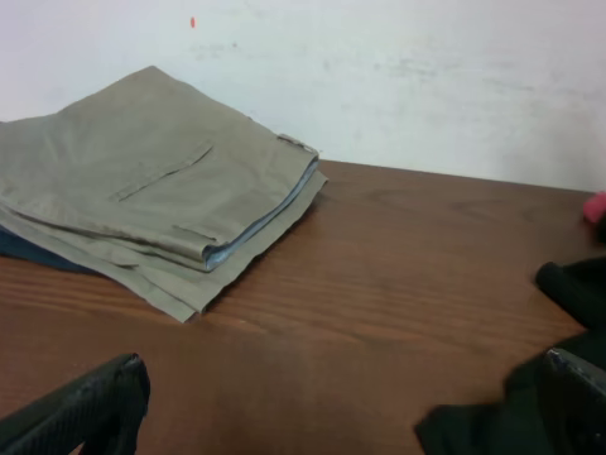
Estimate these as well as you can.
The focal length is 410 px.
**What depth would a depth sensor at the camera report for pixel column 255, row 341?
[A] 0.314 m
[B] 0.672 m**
[A]

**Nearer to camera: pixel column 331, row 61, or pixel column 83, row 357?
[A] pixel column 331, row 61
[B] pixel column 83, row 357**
[B]

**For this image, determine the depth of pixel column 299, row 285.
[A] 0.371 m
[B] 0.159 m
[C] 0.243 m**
[A]

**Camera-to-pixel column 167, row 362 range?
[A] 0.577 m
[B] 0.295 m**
[B]

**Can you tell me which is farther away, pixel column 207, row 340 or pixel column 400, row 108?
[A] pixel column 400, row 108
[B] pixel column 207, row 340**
[A]

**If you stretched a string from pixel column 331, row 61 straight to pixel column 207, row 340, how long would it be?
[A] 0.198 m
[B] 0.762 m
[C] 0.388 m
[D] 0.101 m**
[C]

